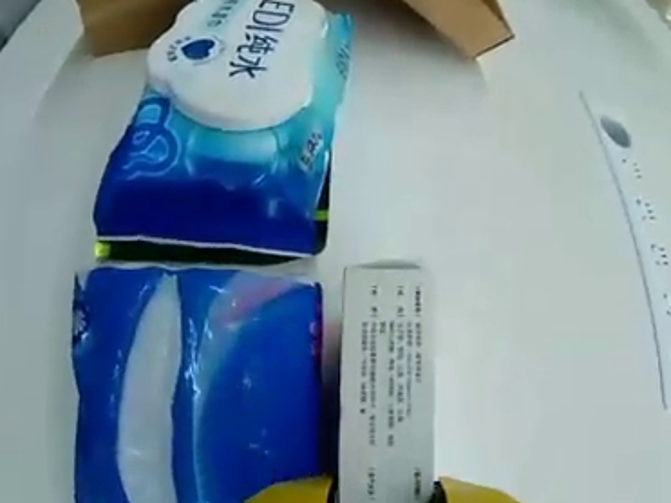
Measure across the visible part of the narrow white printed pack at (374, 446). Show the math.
Actual size ≈ 2.8 cm
Edge pixels: (338, 446), (432, 447)
Size in the image = √((432 − 338)² + (447 − 446)²) = 94 px
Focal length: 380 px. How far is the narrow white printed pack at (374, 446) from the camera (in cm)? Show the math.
Distance = focal length × actual size ÷ size in the image = 380 × 2.8 ÷ 94 = 11.3 cm
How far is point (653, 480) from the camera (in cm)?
20.3
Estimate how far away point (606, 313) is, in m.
0.22
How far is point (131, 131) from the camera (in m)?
0.11
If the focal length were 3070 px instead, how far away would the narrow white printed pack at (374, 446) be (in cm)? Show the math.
Distance = focal length × actual size ÷ size in the image = 3070 × 2.8 ÷ 94 = 91.4 cm
